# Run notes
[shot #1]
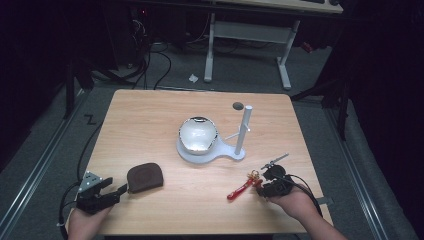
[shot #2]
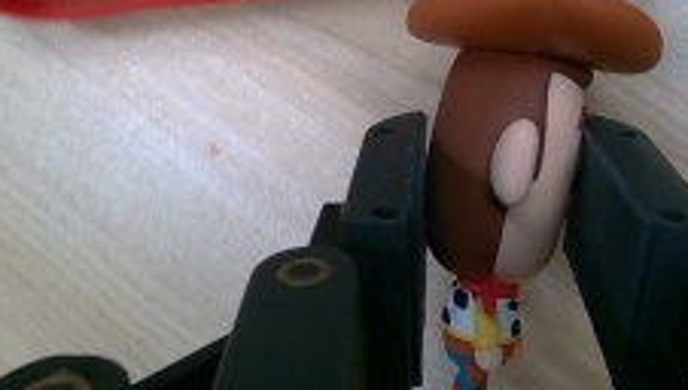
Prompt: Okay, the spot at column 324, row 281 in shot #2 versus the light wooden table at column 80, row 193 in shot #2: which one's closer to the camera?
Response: The spot at column 324, row 281 in shot #2

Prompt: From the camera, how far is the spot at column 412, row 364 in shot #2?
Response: About 3.3 inches

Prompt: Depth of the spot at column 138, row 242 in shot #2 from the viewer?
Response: About 5.7 inches

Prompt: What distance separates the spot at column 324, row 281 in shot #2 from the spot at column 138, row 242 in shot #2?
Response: About 3.2 inches

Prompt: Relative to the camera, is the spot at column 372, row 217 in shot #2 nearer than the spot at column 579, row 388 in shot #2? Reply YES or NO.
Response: YES

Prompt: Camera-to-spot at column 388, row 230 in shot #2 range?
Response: About 3.0 inches

